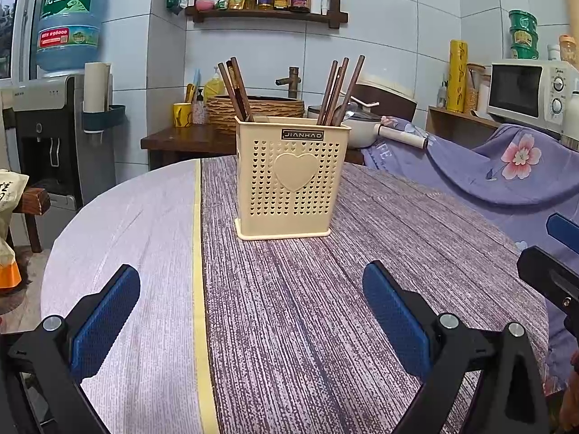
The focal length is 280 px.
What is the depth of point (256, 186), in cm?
33.6
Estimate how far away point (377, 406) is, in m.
0.14
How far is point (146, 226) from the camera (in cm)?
37.7
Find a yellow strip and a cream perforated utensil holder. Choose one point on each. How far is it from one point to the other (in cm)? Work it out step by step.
Yellow strip: pixel (208, 417), depth ≈ 13.5 cm
Cream perforated utensil holder: pixel (289, 159), depth ≈ 32.7 cm
Gap across the image ≈ 20.0 cm
Depth gap = 32.7 - 13.5 = 19.2 cm
Total distance = sqrt(gap across the image^2 + depth gap^2) = sqrt(20.0^2 + 19.2^2) = 27.7 cm
